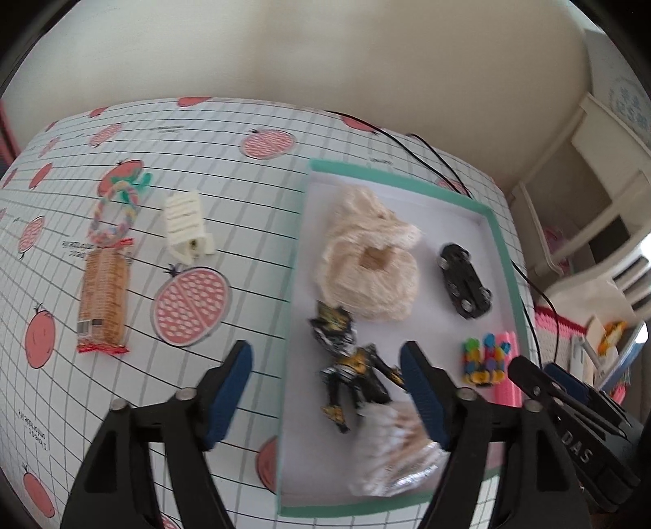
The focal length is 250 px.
<question>Say which is more distant from the camera: point (507,390) or the teal-rimmed box at (501,246).
a. point (507,390)
b. the teal-rimmed box at (501,246)</question>
<answer>b.</answer>
<question>need distance the grid-patterned tablecloth at (244,195) to the teal-rimmed box at (501,246)
a. 14.1cm
b. 29.0cm</question>
<answer>b.</answer>
<question>How far does the grid-patterned tablecloth at (244,195) lie from the point of view of this shot?
a. 14.3cm
b. 5.5cm
c. 23.1cm
d. 8.8cm</question>
<answer>c.</answer>
<question>Note to self: check how much farther the overturned black toy car at (463,280) is from the camera than the white plastic clip at (186,228).
a. 2.7cm
b. 4.8cm</question>
<answer>b.</answer>
<question>How far back from the lens is point (305,447)?
a. 2.7cm
b. 8.4cm
c. 4.8cm
d. 14.7cm</question>
<answer>d.</answer>
<question>Range to point (461,235)?
a. 12.3cm
b. 25.8cm
c. 5.9cm</question>
<answer>b.</answer>
<question>Which would the camera see as farther away: point (323,179) or point (342,72)?
a. point (323,179)
b. point (342,72)</question>
<answer>b.</answer>
<question>Pick the farther one: point (137,398) or point (513,156).
a. point (513,156)
b. point (137,398)</question>
<answer>a.</answer>
